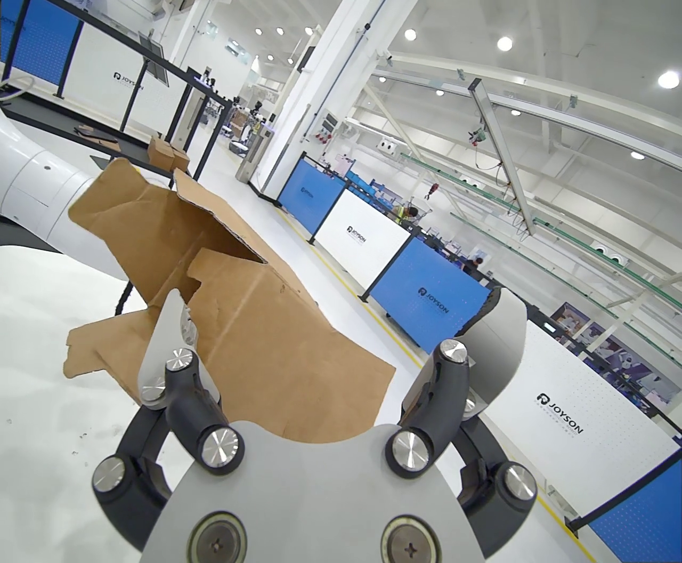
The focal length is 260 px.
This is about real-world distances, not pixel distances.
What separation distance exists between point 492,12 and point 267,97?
12.713ft

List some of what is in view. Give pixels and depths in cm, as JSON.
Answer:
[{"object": "carton", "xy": [240, 299], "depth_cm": 14.0}]

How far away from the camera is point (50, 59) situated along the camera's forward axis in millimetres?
2202

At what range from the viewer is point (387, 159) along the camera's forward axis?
5.473 metres

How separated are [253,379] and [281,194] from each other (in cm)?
419.0

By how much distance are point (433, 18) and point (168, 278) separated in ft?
16.990

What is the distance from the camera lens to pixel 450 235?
5.166 meters

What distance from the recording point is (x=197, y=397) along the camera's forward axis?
2.92 inches

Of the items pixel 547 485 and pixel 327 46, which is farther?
pixel 327 46

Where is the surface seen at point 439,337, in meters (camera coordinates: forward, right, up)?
(2.535, 1.122, -0.625)

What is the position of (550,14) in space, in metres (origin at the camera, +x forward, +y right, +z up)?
(2.428, 2.470, 2.844)

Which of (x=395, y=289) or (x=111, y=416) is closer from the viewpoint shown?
(x=111, y=416)

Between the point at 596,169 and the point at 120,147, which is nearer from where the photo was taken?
the point at 120,147

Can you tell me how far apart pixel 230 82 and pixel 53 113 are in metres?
5.324

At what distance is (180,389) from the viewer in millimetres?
76

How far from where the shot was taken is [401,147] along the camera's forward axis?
17.386ft

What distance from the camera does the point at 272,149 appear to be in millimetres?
3866

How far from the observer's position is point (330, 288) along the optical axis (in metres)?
2.754
